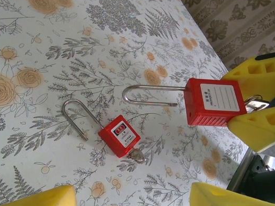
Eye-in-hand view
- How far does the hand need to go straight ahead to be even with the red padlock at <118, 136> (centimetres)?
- About 16.2 cm.
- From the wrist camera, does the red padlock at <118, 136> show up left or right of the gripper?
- Left.
